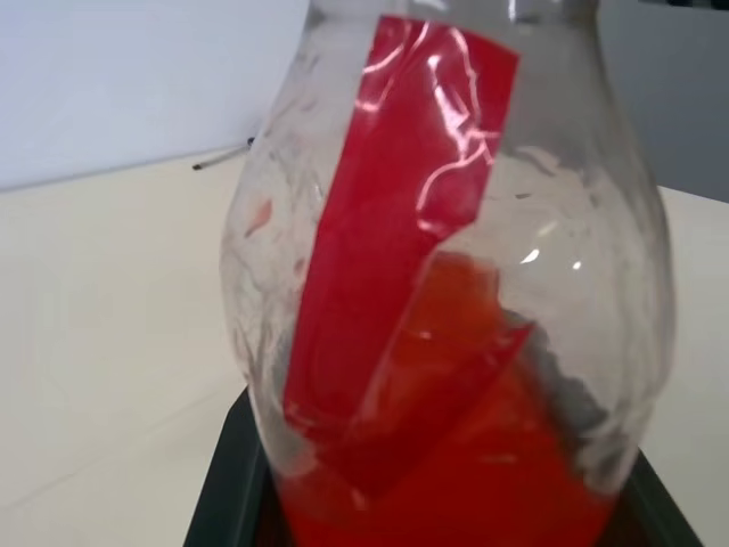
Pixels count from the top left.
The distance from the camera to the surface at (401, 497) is 6 cm.
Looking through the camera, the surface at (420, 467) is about 6 cm away.
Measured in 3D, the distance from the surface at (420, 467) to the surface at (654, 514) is 3 cm.
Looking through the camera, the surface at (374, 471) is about 6 cm away.
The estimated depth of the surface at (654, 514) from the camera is 6 cm.
